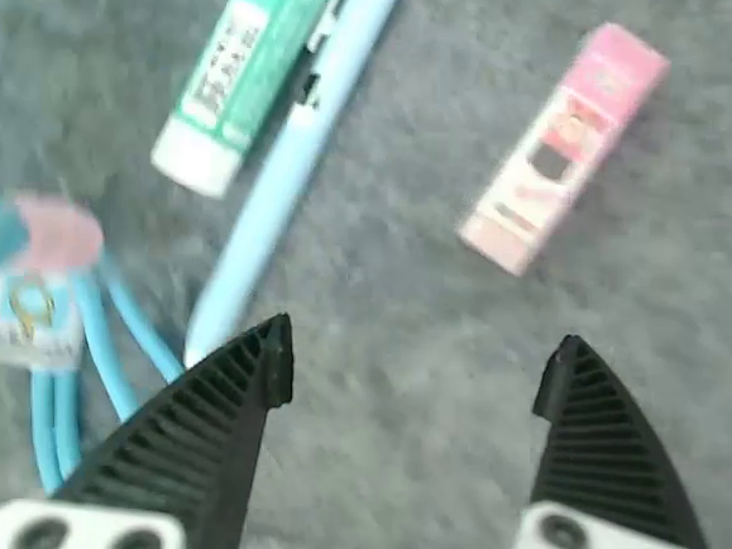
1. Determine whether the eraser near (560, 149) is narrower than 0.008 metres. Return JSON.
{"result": false}
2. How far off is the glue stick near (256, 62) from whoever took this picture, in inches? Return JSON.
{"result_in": 5.5}
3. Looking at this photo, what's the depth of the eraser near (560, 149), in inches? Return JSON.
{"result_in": 5.5}
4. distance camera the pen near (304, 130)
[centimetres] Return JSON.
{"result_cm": 14.6}
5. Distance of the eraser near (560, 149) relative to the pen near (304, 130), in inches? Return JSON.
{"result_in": 2.5}
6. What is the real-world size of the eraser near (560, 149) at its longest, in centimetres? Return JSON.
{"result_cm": 6.3}
